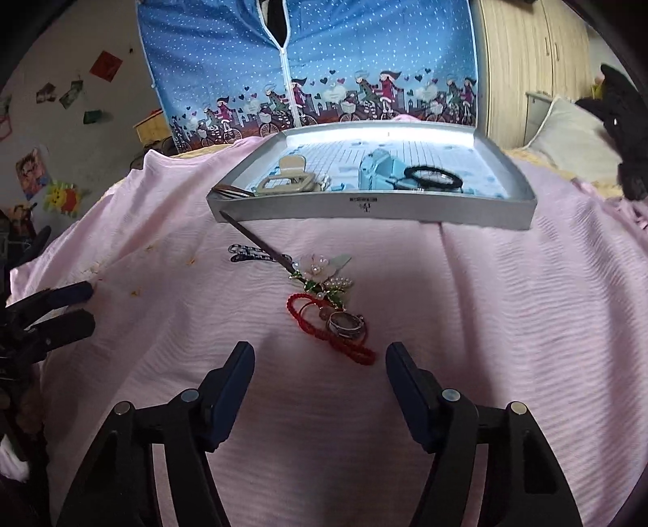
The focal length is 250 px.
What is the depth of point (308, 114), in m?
0.859
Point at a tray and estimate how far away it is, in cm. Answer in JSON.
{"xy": [340, 159], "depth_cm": 31.3}
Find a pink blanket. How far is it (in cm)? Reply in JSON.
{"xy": [523, 343], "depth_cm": 10.3}
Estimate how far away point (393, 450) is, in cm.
9.1
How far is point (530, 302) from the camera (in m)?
0.119
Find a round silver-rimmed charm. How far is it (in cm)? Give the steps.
Position in the image: (343, 324)
Edge pixels: (328, 320), (364, 330)
Span in the image = √((364 − 328)² + (330 − 320)²) = 37 px
Physical span ≈ 2.2 cm
Distance = focal length × physical span / span in the image = 250 × 2.2 / 37 = 14.9 cm
